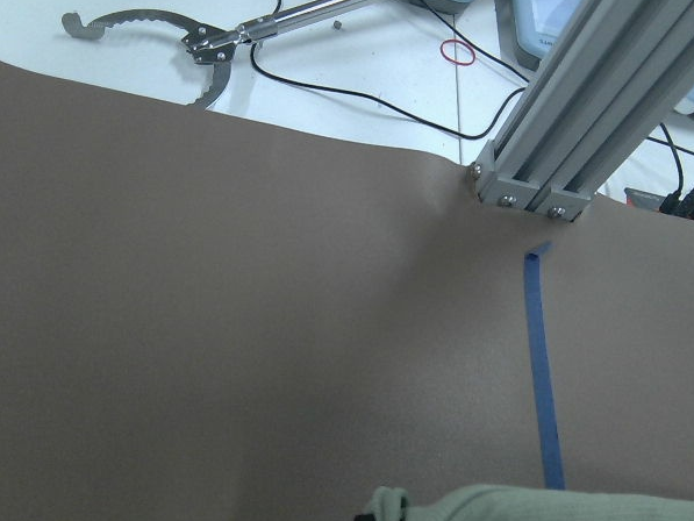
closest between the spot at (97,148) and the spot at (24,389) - The spot at (24,389).
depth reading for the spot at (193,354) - 243 millimetres.
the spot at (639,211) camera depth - 362 millimetres.
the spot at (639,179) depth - 534 millimetres.
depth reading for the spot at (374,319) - 273 millimetres.
